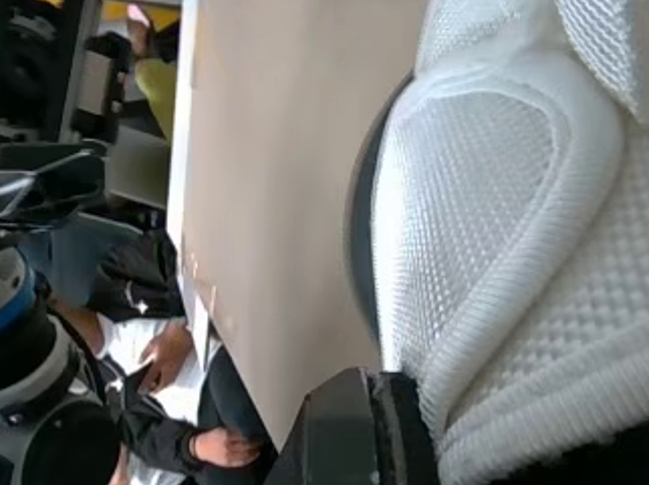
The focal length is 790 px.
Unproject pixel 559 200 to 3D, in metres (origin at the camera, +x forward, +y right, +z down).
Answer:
(0.070, 0.021, -0.004)

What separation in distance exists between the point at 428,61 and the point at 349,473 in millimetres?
76

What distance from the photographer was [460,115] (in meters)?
0.096

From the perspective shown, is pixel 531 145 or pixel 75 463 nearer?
pixel 531 145

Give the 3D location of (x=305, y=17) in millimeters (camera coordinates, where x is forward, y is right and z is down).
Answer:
(372, -9, -103)

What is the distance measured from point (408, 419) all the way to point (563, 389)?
1.4cm

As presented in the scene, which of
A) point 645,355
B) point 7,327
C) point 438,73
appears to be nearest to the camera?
point 645,355

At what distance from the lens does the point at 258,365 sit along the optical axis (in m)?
0.395

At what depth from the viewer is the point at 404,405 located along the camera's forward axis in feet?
0.232

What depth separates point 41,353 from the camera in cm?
36.8

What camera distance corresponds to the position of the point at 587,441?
0.195 ft

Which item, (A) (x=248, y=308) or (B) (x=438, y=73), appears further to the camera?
(A) (x=248, y=308)

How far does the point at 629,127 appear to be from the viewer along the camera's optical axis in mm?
74

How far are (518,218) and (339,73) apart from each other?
0.260m

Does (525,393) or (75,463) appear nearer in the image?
(525,393)

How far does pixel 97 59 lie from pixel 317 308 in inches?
5.37

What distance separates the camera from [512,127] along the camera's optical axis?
0.271 feet

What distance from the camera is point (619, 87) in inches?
3.00

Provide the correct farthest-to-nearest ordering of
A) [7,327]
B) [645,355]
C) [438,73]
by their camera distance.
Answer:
[7,327] > [438,73] > [645,355]

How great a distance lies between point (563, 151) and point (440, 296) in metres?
0.018

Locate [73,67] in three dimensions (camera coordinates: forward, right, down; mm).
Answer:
(236, -73, -51)

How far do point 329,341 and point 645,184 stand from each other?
0.828ft

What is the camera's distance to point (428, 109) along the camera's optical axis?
4.25 inches
